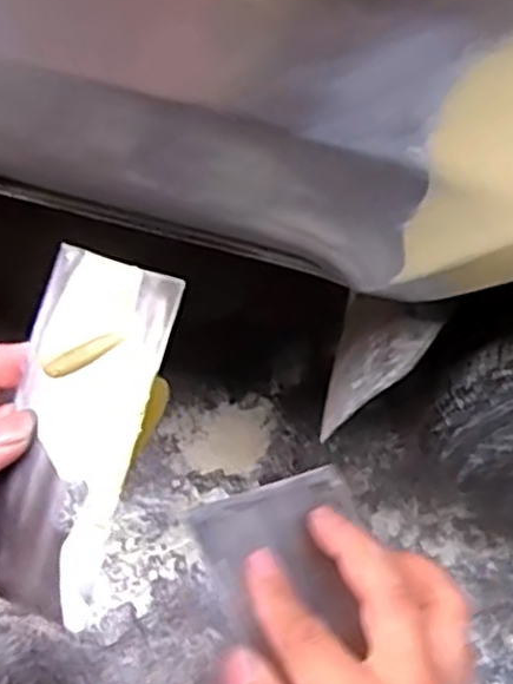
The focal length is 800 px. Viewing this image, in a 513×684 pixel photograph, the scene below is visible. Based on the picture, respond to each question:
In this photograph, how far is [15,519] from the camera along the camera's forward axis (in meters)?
0.308

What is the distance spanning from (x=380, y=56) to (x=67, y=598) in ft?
0.760

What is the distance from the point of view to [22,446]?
1.029 feet

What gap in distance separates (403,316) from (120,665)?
47.7cm

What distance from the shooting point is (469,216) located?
1.131ft

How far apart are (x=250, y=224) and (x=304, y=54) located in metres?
0.198

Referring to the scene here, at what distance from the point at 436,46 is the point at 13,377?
0.698 ft

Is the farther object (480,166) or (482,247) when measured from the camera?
(482,247)

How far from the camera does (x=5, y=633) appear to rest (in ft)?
2.604

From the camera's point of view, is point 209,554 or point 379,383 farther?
point 379,383

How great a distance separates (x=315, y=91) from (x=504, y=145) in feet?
0.262

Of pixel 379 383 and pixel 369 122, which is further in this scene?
pixel 379 383

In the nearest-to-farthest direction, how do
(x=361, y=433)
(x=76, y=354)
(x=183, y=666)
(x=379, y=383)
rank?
(x=76, y=354) → (x=379, y=383) → (x=183, y=666) → (x=361, y=433)

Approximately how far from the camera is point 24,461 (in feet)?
1.026

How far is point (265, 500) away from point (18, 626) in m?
0.554

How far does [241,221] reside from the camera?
20.14 inches

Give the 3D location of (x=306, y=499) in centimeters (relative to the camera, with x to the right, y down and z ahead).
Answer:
(2.2, 7.0, 35.2)

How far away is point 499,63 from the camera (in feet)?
0.961

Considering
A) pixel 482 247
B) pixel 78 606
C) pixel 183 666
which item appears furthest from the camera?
pixel 183 666

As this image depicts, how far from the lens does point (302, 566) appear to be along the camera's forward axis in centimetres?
34.1

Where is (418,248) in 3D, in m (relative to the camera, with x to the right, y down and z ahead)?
(0.079, -0.046, 0.385)

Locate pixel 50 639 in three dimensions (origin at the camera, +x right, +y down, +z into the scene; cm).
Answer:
(-20.1, 29.2, 78.9)

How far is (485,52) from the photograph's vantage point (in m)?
0.295
